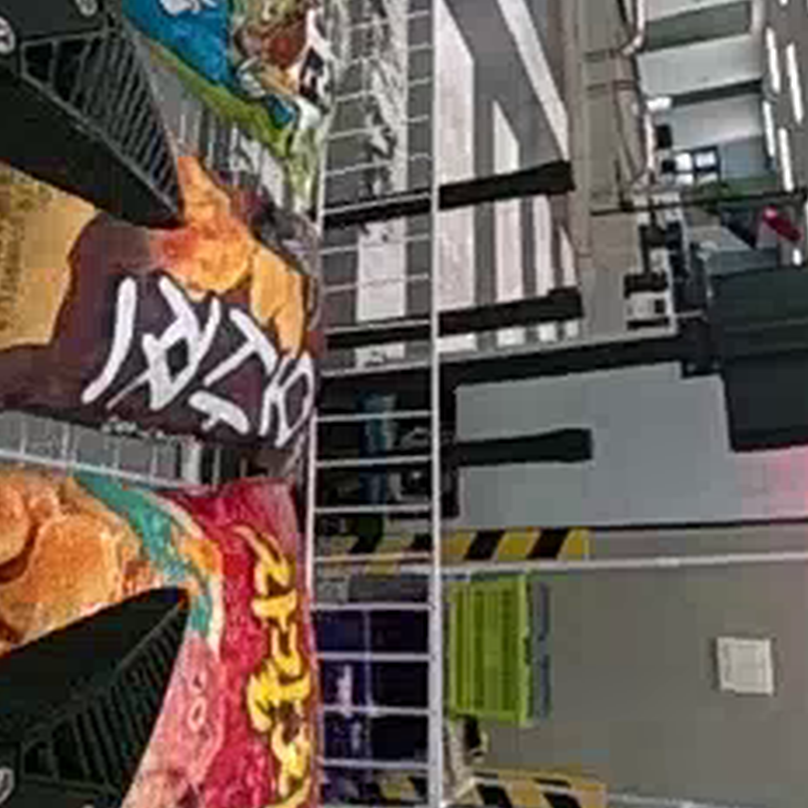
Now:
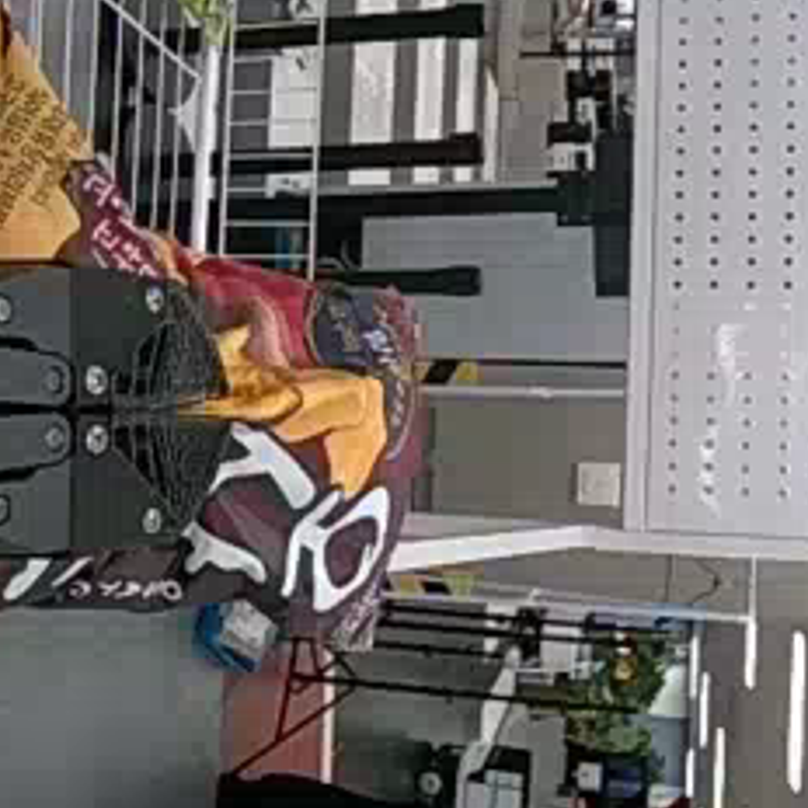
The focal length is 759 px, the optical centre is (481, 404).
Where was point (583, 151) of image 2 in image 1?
[662, 299]
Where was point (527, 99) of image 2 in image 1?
[601, 254]
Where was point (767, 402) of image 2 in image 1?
out of view
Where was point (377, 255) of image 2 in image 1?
[474, 425]
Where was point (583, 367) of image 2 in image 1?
[715, 528]
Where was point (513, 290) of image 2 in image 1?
[629, 451]
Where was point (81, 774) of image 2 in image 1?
out of view
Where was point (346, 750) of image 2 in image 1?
out of view
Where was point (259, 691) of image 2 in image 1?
out of view
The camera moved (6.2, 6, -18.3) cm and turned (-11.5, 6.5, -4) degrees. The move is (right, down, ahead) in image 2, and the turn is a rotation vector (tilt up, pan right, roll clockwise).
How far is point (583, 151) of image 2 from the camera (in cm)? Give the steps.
Match in image 1: (662, 299)
Lens distortion: small
With the camera's turn undone = (662, 299) rotated by (11.5, -6.5, 4) degrees = (592, 152)
Disparity in x = 592 - 583 = 9 px, too small to triangulate
Estimated depth ≈ 855.9 cm
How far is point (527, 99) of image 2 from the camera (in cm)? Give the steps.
Match in image 1: (601, 254)
Lens distortion: small
With the camera's turn undone = (601, 254) rotated by (11.5, -6.5, 4) degrees = (534, 96)
Disparity in x = 534 - 527 = 7 px, too small to triangulate
Estimated depth ≈ 704.5 cm
